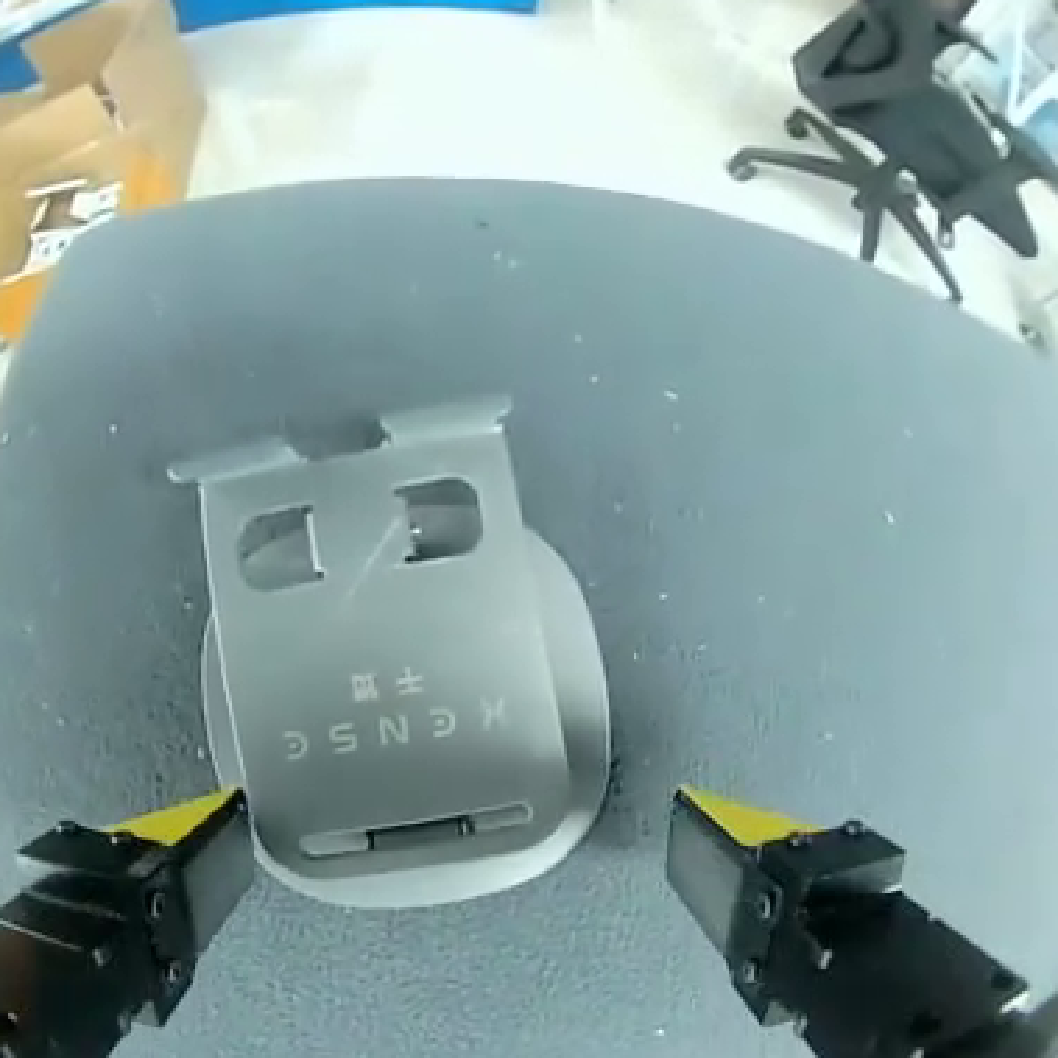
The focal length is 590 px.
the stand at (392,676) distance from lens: 10.3 cm
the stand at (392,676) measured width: 8.6 cm
